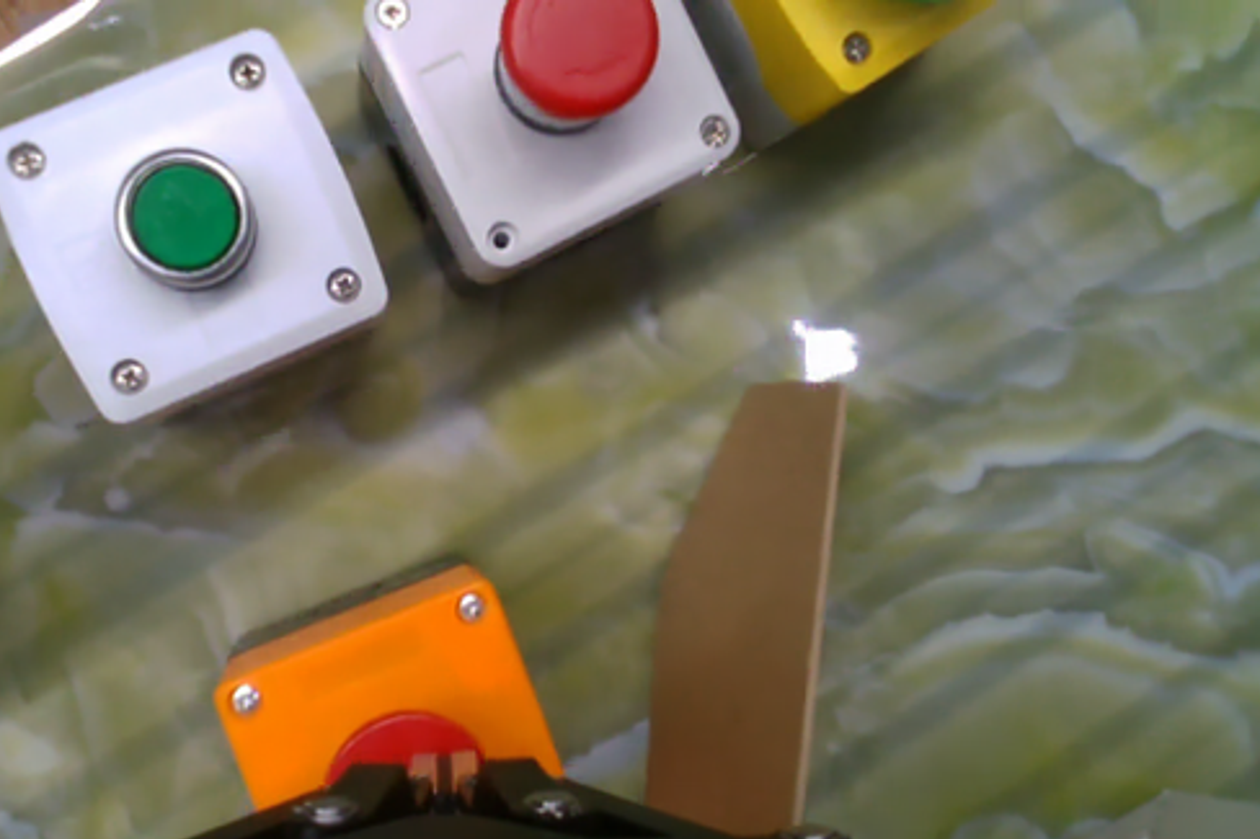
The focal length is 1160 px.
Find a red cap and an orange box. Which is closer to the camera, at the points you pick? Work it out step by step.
Red cap: at (577, 60), depth ≈ 24.8 cm
Orange box: at (365, 677), depth ≈ 28.0 cm
Comparison: 24.8 < 28.0
Closer to the camera: red cap
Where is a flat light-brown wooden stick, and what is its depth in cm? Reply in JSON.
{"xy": [755, 607], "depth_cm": 29.4}
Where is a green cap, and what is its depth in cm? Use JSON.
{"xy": [187, 220], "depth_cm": 25.0}
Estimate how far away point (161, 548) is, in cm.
33.6
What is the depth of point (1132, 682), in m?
0.37
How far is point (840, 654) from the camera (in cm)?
36.0
